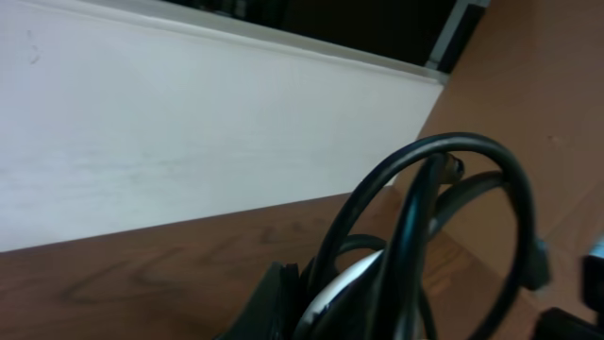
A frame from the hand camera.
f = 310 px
- Tell me which of the spot at (240, 269) and the spot at (98, 42) sits nearer to the lens. Reply in plain English.
- Weighing the spot at (240, 269) against the spot at (98, 42) for camera distance, the nearer is the spot at (98, 42).
- Camera distance of the spot at (104, 154)? Roughly is fine. Reply in plain English.
- The photo places the spot at (104, 154) at a depth of 445 mm.
- What's the straight distance from the spot at (116, 118) over to the spot at (98, 18)? Roughly is fine. Reply in plain English.
- As the crow flies, the spot at (116, 118) to the spot at (98, 18) is 130 mm.
- What's the camera depth reading for the spot at (116, 118)? Roughly is fine. Reply in plain English.
- From the viewpoint of this photo, the spot at (116, 118) is 428 mm away.
